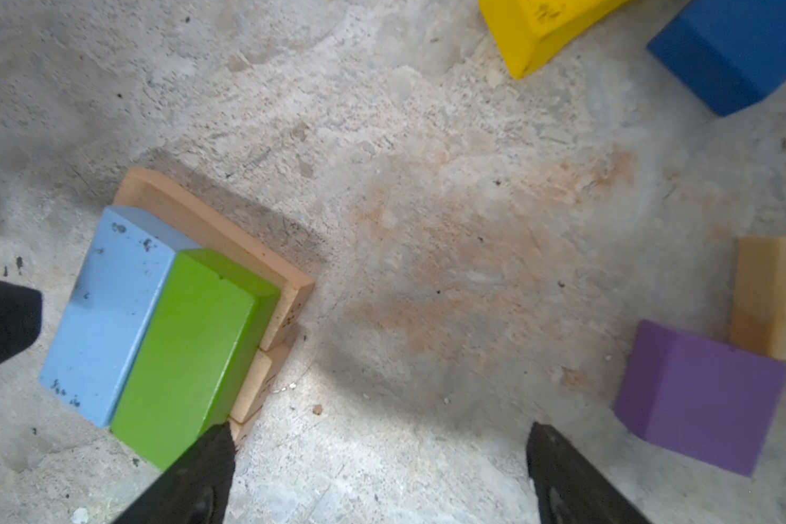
Prompt: Set the gripper width for the green wooden bar: how wide is it?
Response: Approximately 0.032 metres.

Prompt: what depth is the dark-blue wooden cube @ (769, 11) at
Response: That's 0.090 metres.

